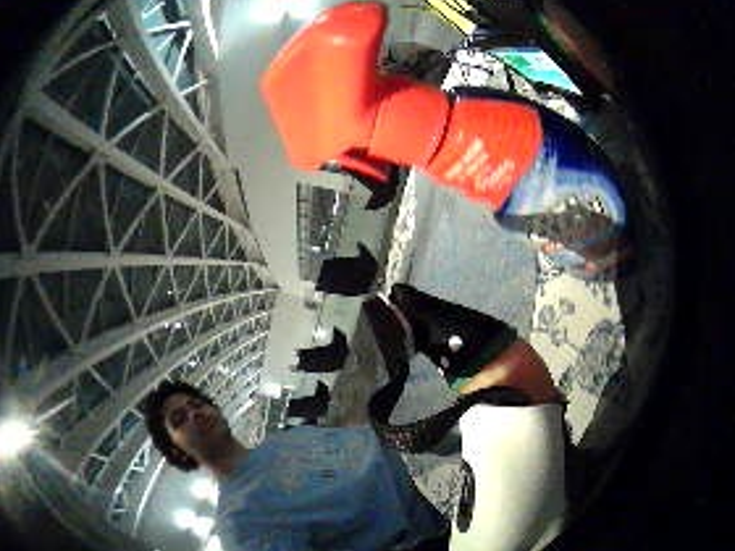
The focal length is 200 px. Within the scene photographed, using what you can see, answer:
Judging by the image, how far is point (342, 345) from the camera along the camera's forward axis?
3399 millimetres

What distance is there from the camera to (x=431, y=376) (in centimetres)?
28.8

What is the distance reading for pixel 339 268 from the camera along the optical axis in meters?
2.644

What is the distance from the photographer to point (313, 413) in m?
3.469

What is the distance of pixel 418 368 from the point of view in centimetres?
33.5
